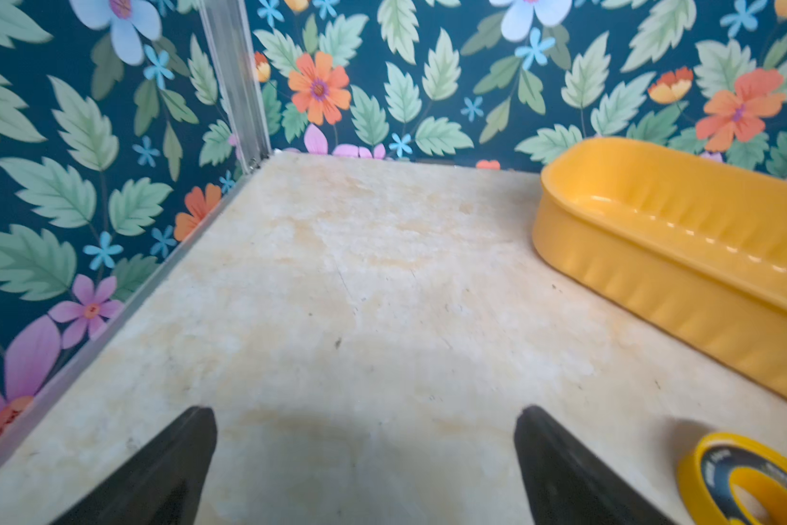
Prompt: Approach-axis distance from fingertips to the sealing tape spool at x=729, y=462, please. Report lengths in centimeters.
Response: 3.5 cm

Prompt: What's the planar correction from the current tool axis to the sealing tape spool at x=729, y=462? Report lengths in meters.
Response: Right by 0.182 m, down by 0.080 m

